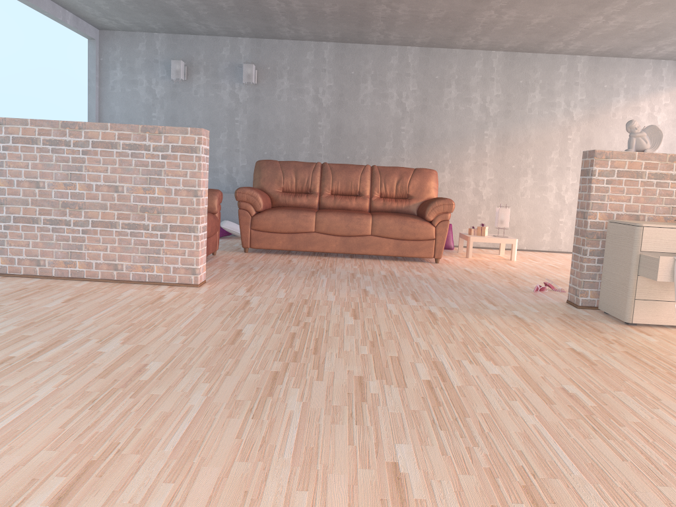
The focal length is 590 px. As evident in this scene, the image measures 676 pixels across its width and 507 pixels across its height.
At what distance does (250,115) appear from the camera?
7.40 metres

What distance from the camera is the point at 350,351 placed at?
8.70 ft

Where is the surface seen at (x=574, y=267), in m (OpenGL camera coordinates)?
(1.63, -0.10, -4.04)

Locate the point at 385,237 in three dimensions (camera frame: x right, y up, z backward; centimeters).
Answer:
(47, 16, -581)

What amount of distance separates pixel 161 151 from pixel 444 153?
4412 millimetres

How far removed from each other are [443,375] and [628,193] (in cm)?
225

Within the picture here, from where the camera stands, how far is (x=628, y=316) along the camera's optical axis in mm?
3486

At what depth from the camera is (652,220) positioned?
152 inches

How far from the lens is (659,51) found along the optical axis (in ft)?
22.5

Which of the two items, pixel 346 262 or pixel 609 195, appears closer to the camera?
pixel 609 195

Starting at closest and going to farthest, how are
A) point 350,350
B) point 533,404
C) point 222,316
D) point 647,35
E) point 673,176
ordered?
point 533,404, point 350,350, point 222,316, point 673,176, point 647,35

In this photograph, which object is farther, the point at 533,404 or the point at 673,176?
the point at 673,176

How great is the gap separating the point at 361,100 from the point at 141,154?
405 centimetres

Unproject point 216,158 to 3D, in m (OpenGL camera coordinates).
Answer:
(-1.55, 1.21, -7.47)

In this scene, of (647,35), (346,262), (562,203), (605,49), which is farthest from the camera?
(562,203)

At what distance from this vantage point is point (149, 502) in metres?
1.35

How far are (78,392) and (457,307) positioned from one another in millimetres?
2403

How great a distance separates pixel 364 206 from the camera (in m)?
6.37

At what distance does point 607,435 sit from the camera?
73.9 inches

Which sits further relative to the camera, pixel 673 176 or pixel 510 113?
pixel 510 113

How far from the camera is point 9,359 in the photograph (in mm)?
2290

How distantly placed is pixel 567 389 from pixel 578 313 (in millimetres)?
1636

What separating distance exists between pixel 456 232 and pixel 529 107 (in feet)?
5.88
